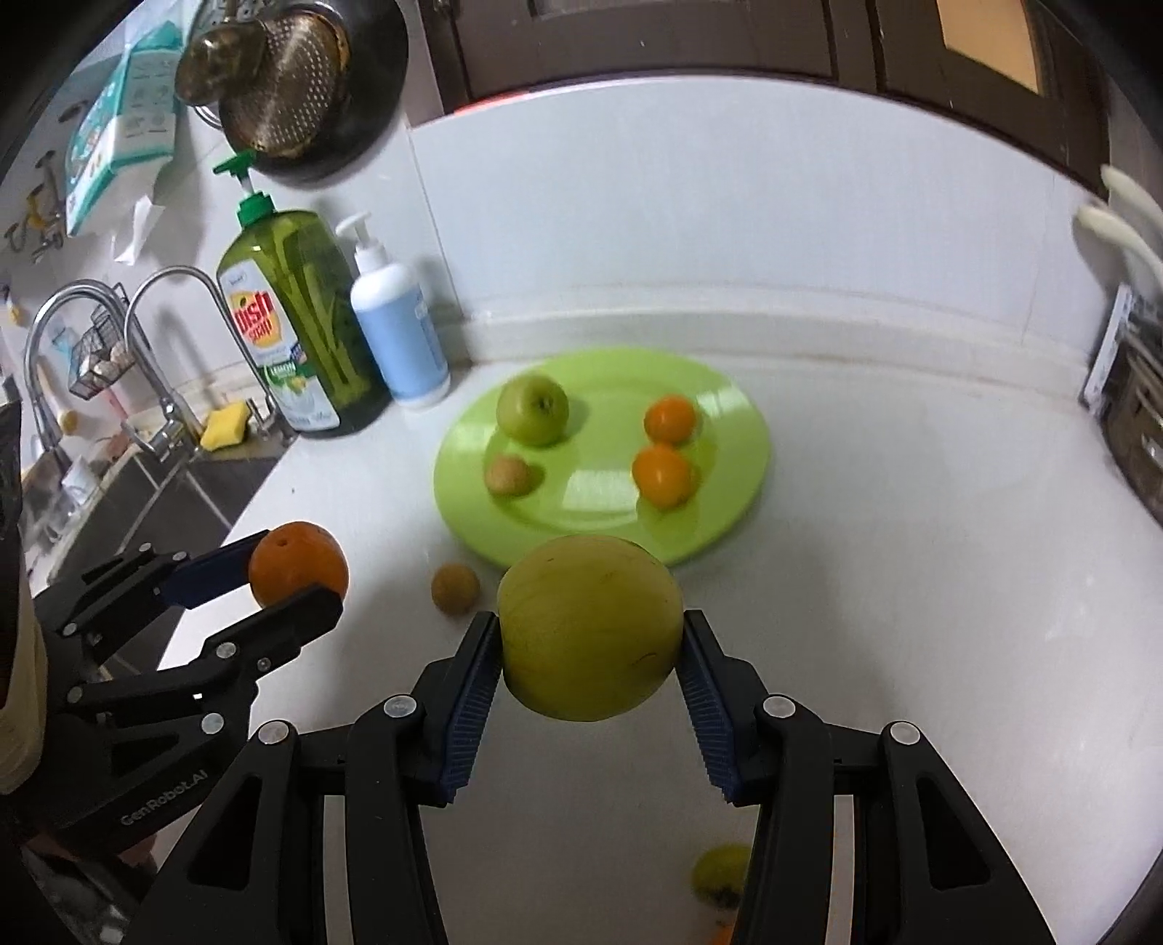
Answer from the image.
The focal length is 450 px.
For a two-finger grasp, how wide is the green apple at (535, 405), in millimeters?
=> About 49 mm.
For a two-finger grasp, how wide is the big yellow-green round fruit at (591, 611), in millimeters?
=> About 44 mm.
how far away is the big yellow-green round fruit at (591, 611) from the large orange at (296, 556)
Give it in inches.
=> Approximately 4.3 in.
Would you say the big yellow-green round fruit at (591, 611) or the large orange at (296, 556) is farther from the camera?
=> the large orange
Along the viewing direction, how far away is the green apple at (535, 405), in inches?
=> It's about 11.3 in away.
